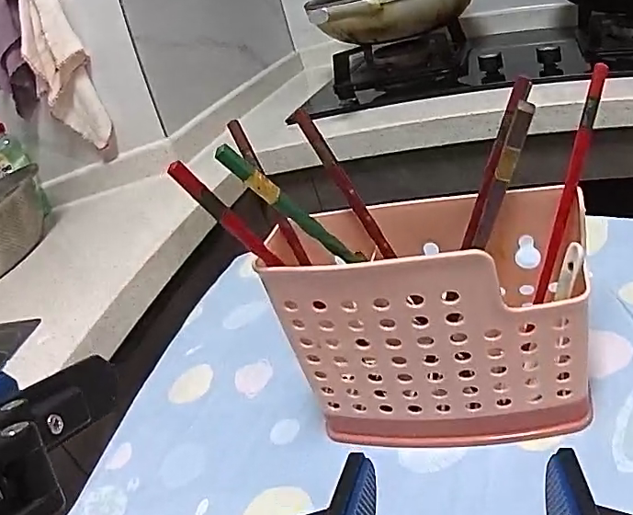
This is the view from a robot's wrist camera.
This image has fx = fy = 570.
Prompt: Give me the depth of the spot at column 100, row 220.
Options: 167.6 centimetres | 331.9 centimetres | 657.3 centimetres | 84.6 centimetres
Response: 84.6 centimetres

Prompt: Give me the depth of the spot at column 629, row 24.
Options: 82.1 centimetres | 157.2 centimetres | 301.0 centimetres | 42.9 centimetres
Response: 82.1 centimetres

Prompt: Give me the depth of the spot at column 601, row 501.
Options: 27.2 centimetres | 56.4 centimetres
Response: 27.2 centimetres

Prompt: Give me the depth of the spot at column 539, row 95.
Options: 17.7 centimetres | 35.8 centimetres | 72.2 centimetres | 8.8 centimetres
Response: 72.2 centimetres

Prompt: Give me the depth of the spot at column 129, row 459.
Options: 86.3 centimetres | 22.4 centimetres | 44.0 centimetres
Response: 44.0 centimetres

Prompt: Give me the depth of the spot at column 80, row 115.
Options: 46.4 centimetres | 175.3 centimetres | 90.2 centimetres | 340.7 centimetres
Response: 90.2 centimetres

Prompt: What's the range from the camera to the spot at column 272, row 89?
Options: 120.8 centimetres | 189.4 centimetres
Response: 120.8 centimetres

